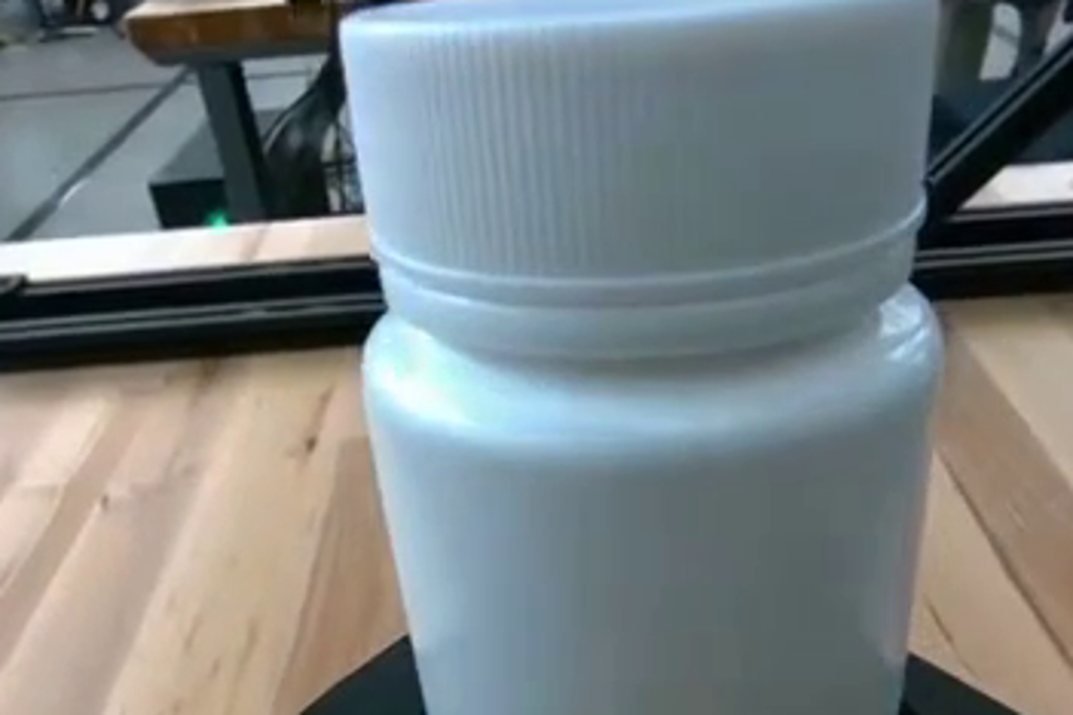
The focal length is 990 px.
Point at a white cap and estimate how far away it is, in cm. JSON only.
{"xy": [643, 135], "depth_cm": 4.7}
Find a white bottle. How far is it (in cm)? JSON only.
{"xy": [649, 365], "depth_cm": 5.3}
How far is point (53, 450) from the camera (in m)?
0.460
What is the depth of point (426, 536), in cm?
6.3
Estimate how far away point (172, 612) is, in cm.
36.5
